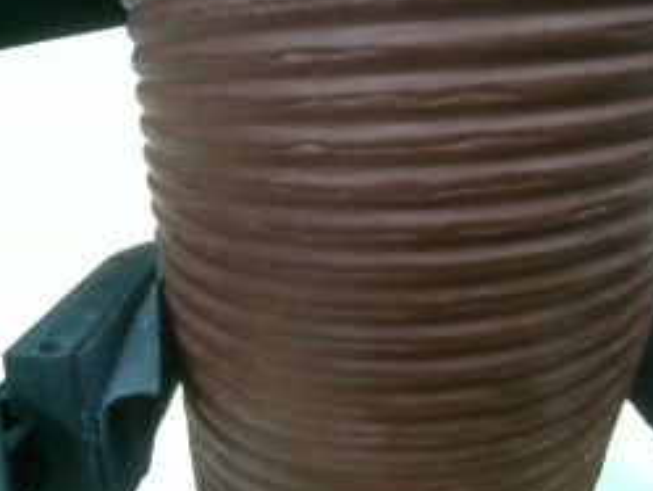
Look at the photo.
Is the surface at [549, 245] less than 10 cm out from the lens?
yes
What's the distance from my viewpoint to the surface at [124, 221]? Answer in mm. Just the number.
297
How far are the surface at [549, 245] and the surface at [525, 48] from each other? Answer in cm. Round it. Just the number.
2
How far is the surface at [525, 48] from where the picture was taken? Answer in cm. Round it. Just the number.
5
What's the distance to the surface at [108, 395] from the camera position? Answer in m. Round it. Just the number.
0.07
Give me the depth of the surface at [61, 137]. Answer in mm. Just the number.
384
